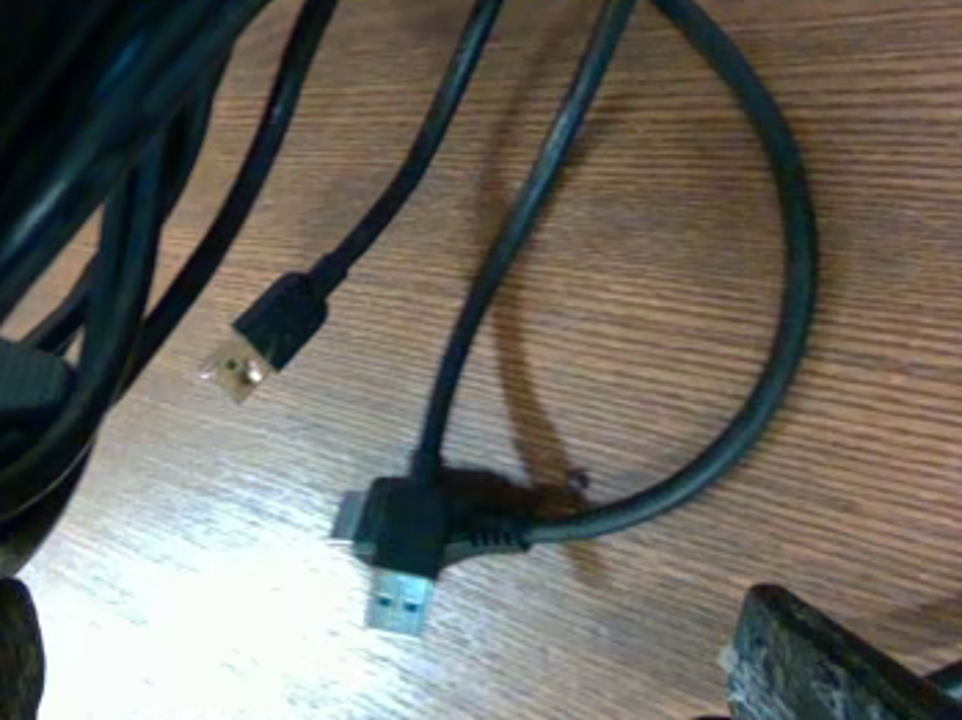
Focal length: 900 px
how much do we shift the wrist sideways to center the fingers on the plug at [285, 318]
Answer:
Left by 2.4 cm.
What is the remaining forward travel for the fingers to reach the plug at [285, 318]?
Answer:
11.7 cm.
